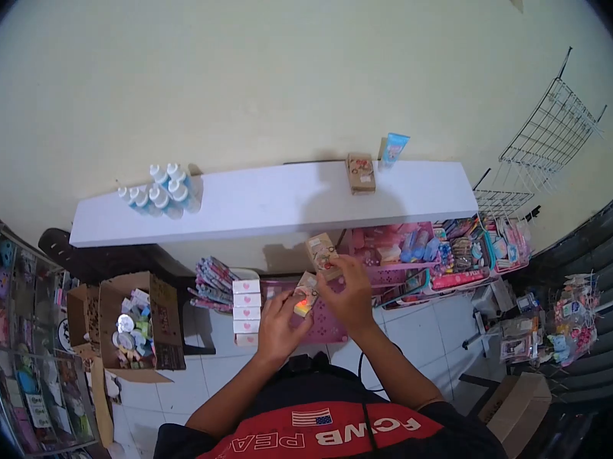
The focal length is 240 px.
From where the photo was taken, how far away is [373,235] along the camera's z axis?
69.8cm

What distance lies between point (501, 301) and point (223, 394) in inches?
69.39

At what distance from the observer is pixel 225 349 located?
1232 millimetres

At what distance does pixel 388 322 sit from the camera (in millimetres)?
1382

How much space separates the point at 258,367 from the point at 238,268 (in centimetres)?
87.8

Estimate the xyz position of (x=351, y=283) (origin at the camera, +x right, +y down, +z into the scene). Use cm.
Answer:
(7.8, 9.3, 39.6)

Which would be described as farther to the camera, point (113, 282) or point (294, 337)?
point (113, 282)

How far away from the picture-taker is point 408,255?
666mm

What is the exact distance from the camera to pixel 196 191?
0.49m

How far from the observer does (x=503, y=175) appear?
598 millimetres

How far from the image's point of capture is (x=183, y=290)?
1.37m

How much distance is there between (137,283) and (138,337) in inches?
11.33

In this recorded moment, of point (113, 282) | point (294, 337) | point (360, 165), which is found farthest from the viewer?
point (113, 282)

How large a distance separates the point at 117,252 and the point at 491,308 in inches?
90.33

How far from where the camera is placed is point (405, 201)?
0.49m

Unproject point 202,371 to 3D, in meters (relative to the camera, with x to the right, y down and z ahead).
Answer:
(-0.612, 0.852, 1.124)

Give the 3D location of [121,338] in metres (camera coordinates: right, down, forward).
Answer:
(-0.735, 0.446, 0.649)

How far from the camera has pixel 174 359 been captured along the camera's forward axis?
28.76 inches

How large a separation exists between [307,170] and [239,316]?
1.224ft

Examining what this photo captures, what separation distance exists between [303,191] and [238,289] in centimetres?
27.5

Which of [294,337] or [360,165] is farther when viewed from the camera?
[360,165]

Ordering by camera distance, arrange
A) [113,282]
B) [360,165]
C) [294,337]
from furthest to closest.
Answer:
[113,282] > [360,165] > [294,337]
